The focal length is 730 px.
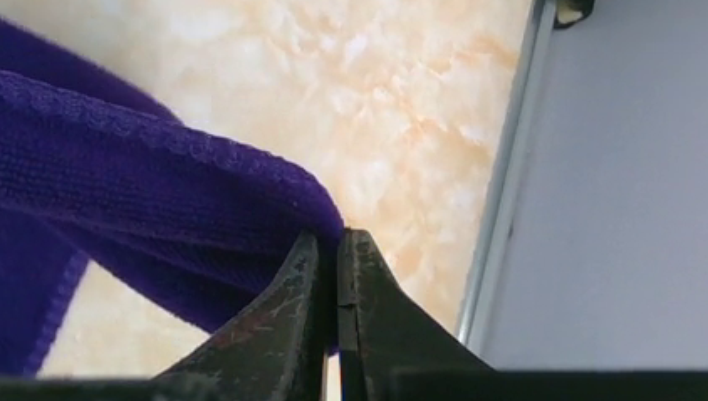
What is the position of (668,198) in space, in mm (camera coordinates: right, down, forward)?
(165, -1, 379)

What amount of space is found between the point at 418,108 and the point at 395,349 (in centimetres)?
24.1

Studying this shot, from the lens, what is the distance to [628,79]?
0.416 m

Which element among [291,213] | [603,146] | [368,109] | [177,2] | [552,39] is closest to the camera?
[291,213]

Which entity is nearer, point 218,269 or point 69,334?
point 218,269

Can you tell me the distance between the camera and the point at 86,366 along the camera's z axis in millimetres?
235

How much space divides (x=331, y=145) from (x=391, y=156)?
33 millimetres

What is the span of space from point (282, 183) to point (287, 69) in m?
0.139

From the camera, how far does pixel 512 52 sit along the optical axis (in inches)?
14.13

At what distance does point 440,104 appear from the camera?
329mm

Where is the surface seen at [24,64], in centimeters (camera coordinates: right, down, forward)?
(-9.8, -4.0, 21.3)

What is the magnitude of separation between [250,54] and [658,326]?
0.245 m

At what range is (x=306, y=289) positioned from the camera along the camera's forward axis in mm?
108

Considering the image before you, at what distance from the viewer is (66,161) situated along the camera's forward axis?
5.39 inches

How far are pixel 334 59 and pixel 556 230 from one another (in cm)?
20.1

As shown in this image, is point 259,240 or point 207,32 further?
point 207,32

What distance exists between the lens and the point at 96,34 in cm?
22.7

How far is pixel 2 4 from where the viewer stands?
20.9cm

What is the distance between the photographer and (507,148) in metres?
0.375

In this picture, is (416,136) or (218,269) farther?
(416,136)

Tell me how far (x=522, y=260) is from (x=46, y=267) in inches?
11.42

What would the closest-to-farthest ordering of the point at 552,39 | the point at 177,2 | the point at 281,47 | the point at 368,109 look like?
1. the point at 177,2
2. the point at 281,47
3. the point at 368,109
4. the point at 552,39

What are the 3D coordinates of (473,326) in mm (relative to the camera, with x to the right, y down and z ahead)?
(60, 62, 368)
